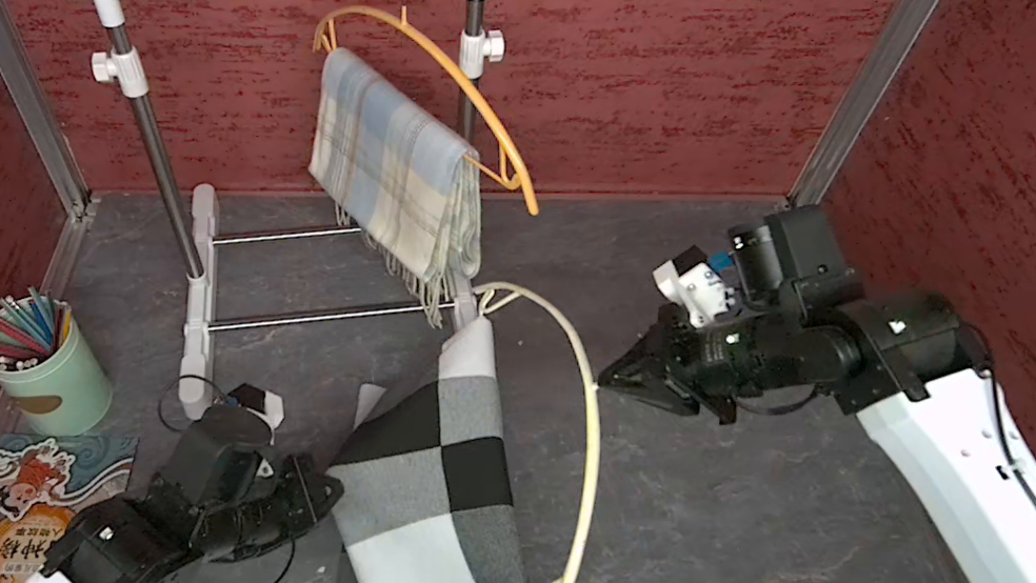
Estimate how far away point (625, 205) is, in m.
1.229
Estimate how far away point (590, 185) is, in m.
1.257
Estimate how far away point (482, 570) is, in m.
0.685
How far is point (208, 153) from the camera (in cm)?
120.9
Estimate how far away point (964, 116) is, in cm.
92.1
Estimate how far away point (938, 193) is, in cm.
96.8
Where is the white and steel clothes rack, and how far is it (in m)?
(190, 219), 1.155 m
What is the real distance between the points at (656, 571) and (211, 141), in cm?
86.3
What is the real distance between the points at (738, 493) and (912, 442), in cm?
51.4
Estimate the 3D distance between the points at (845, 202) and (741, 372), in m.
0.745
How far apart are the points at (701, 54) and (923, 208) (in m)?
0.353
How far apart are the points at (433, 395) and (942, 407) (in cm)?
45.7
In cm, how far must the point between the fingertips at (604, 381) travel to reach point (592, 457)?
7.0
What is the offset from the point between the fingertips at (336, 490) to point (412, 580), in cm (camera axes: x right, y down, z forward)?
7.5, 7.8, -2.6
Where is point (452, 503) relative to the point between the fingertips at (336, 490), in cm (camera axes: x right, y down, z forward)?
11.4, 0.2, -3.3
